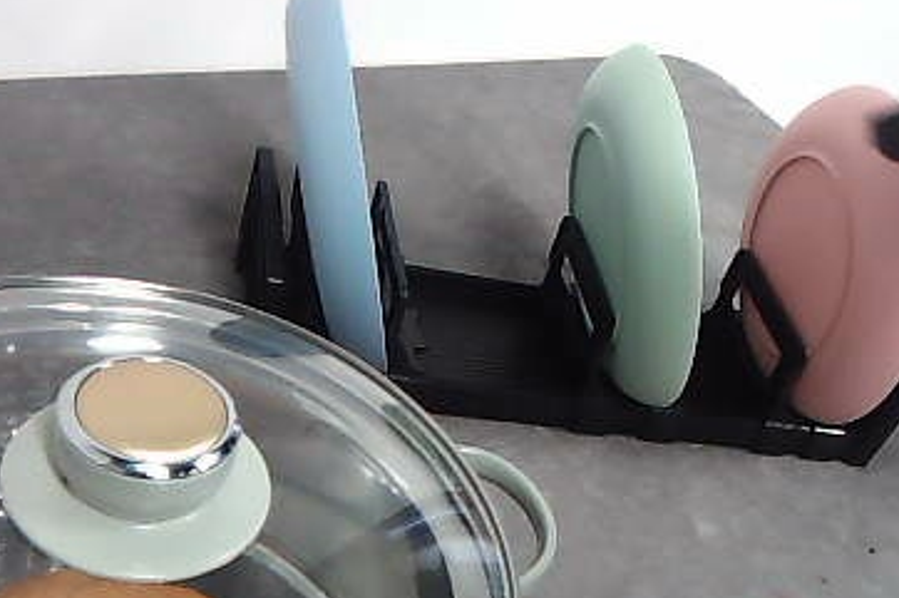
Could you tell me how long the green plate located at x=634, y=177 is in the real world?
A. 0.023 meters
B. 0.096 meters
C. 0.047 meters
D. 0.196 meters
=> D.
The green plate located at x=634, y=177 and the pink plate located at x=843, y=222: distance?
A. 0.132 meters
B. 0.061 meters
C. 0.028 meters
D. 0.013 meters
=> A.
